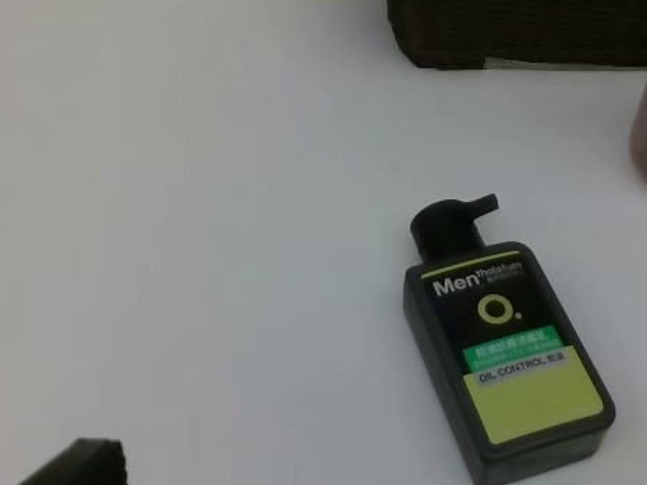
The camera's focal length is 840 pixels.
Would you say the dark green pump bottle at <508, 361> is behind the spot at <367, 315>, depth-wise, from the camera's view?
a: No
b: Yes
a
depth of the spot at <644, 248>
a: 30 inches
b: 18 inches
b
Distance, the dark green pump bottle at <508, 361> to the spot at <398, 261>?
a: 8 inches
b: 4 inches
b
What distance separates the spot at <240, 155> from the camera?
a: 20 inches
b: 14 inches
a
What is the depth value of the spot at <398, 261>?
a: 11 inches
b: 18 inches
b
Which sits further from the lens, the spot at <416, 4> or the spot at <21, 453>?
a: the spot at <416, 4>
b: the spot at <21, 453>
a
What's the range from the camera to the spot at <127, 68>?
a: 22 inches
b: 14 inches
a
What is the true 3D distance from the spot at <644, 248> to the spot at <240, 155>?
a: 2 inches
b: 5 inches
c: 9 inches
c
